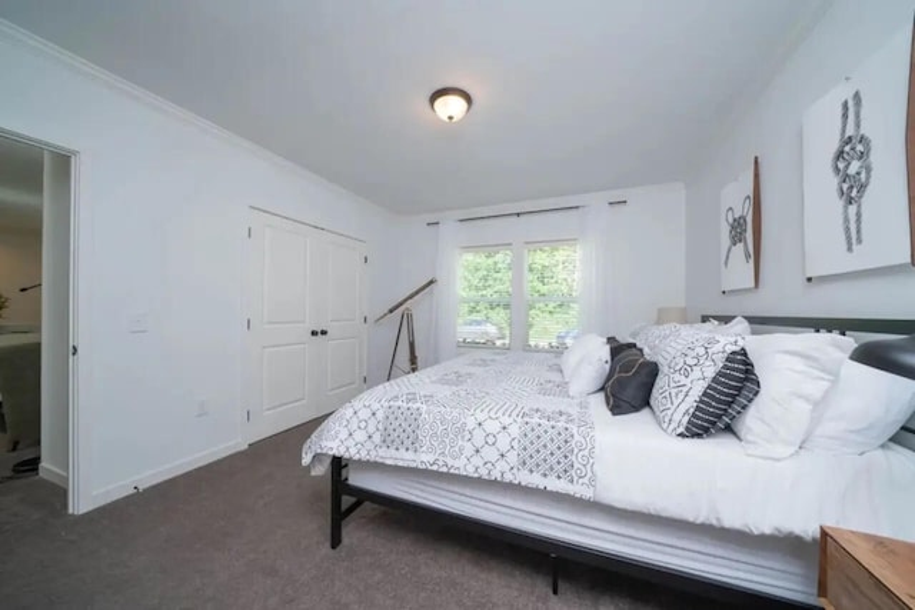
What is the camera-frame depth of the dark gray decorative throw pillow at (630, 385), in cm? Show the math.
Edge pixels: (638, 347), (617, 416)
Physical size across the line of sight: about 31.0 cm
Size in pixels = sqrt((638 - 617)^2 + (416 - 347)^2) = 72 px
Focal length: about 330 px
Depth = focal length * physical size / size in pixels = 330 * 31.0 / 72 = 142.1 cm
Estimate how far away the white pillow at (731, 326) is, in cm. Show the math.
Edge pixels: (715, 327), (751, 327)
Physical size across the line of sight: about 18.3 cm
Size in pixels = 751 - 715 = 36 px
Depth = focal length * physical size / size in pixels = 330 * 18.3 / 36 = 167.8 cm
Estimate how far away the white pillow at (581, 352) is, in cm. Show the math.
Edge pixels: (562, 375), (605, 337)
Physical size across the line of sight: about 34.7 cm
Size in pixels = sqrt((605 - 562)^2 + (375 - 337)^2) = 57 px
Depth = focal length * physical size / size in pixels = 330 * 34.7 / 57 = 200.9 cm
